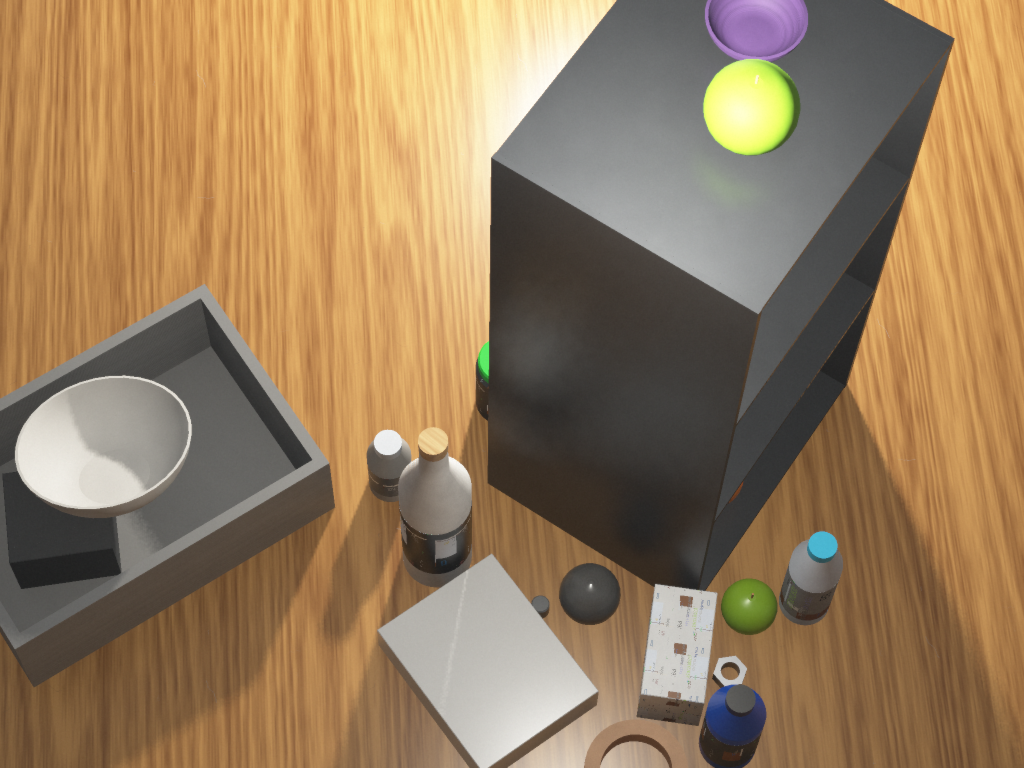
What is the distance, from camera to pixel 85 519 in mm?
2616

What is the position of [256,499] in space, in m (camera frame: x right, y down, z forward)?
(-0.270, 0.122, 2.585)

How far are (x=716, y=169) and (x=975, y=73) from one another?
3.205 ft

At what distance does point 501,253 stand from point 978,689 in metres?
0.784

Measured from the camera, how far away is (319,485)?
8.653 feet

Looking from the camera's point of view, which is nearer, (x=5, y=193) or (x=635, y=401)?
(x=635, y=401)

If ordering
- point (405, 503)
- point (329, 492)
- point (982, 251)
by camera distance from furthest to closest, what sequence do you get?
point (982, 251), point (329, 492), point (405, 503)

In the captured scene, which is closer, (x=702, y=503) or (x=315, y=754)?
(x=702, y=503)

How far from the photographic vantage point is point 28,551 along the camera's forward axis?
2599 mm

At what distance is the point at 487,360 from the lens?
267.3 cm

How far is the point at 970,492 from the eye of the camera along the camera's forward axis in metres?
2.731

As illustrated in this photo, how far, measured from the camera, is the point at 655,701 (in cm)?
255.6

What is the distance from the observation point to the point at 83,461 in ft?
8.662

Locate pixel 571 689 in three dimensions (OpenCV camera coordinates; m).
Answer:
(0.063, 0.322, 2.574)

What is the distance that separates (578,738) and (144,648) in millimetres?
478

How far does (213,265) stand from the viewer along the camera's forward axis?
112.00 inches

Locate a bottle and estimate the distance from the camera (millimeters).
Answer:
(732, 727), 2484 millimeters

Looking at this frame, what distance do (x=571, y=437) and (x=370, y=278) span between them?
45.8 cm
